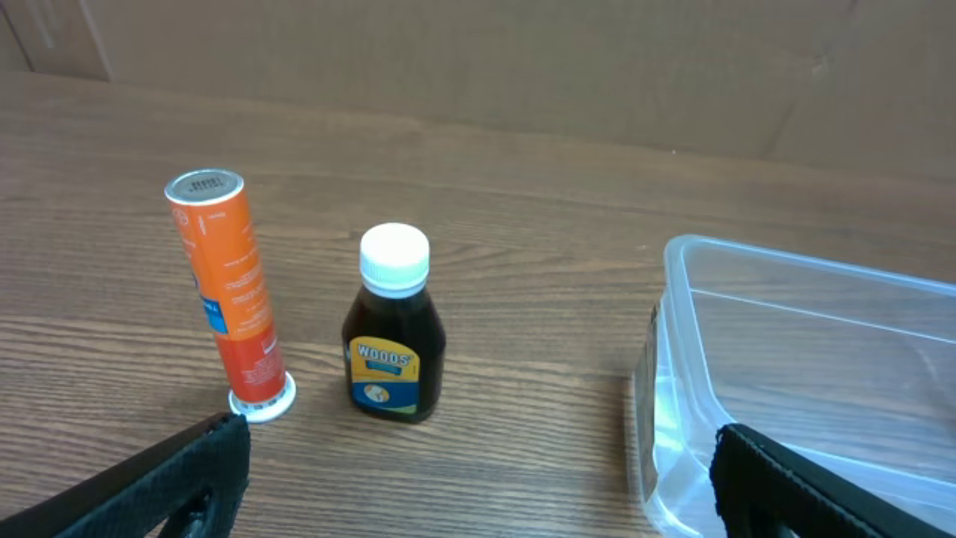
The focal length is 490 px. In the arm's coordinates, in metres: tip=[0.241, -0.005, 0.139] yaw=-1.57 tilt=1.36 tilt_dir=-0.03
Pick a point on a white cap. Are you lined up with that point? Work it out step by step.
White cap: at (393, 263)
Where the gripper would land if it went straight down: below the image
Gap right in the image ≈ -0.030 m
Gap up in the image ≈ 0.105 m
Image right, in the arm's axes = (cos(yaw), sin(yaw)) = (cos(-1.57), sin(-1.57)) = (0.001, -1.000)
Image up, in the arm's axes = (-sin(yaw), cos(yaw)) = (1.000, 0.001)
Move = gap right × image right + gap up × image up = -0.030 × (0.001, -1.000) + 0.105 × (1.000, 0.001) = (0.105, 0.030) m
Goal = tip + move = (0.241, -0.005) + (0.105, 0.030) = (0.346, 0.025) m
Distance to move = √(0.105² + 0.030²) = 0.109 m
Lined up (within 0.02 m)? 0.109 ≥ 0.02, so no
